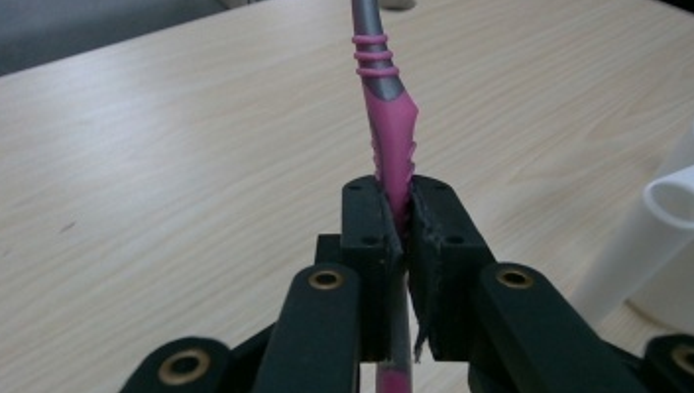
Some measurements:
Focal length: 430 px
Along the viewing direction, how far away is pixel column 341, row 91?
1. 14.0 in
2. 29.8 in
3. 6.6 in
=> 1
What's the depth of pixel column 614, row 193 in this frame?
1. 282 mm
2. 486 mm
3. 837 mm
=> 1
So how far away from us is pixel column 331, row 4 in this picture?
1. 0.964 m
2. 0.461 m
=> 2
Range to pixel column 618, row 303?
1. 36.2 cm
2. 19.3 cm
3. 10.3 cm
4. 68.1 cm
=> 2
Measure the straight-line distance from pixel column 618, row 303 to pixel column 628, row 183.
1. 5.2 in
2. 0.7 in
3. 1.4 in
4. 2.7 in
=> 1
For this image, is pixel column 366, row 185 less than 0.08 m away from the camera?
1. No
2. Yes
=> 1
